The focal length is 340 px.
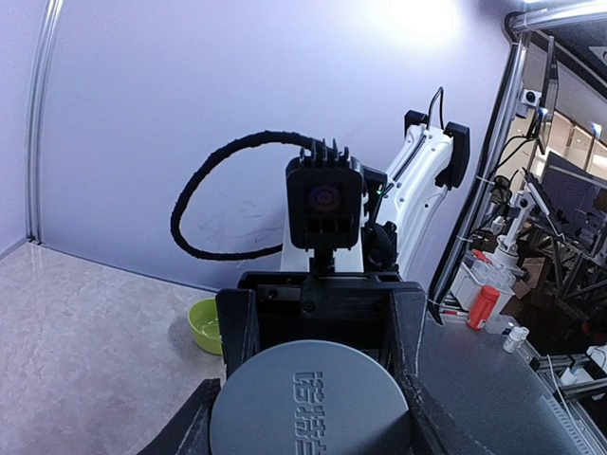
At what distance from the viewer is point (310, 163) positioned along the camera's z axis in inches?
5.73

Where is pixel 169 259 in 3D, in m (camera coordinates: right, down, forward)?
(-0.307, 0.071, 0.717)

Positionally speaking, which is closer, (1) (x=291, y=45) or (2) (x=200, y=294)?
(1) (x=291, y=45)

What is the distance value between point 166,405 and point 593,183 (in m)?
4.218

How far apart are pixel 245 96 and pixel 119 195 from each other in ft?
1.142

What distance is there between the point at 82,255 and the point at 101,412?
1.637 feet

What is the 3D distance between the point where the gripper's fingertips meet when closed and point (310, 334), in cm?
8.9

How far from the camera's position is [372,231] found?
280 mm

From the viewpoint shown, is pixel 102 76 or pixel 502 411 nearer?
pixel 502 411

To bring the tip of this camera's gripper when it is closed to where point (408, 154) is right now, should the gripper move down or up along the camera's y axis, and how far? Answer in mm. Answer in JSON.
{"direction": "up", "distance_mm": 140}

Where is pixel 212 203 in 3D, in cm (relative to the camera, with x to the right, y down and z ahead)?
(-19.1, -5.2, 68.0)

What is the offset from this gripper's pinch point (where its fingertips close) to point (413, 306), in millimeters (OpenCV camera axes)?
(54, -11, 67)

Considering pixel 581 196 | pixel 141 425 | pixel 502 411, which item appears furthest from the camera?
pixel 581 196

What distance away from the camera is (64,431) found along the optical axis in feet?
0.898

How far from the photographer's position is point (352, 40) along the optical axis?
1.893ft

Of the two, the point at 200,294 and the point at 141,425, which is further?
the point at 200,294

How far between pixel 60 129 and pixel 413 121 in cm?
71.8

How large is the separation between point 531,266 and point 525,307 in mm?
471

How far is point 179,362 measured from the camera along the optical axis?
17.96 inches

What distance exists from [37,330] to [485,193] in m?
0.918

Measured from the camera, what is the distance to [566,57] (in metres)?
2.639

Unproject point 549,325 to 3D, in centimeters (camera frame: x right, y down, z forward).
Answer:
(223.9, 89.2, 240.9)

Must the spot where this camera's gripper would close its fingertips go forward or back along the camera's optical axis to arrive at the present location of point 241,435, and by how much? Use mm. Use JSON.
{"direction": "back", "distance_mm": 26}

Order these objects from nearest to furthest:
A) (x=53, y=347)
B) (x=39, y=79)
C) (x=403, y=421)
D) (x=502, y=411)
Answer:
(x=403, y=421) < (x=53, y=347) < (x=502, y=411) < (x=39, y=79)

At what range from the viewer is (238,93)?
60.2 cm

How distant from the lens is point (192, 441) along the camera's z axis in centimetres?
6.3

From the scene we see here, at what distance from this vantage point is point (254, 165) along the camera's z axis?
0.658m
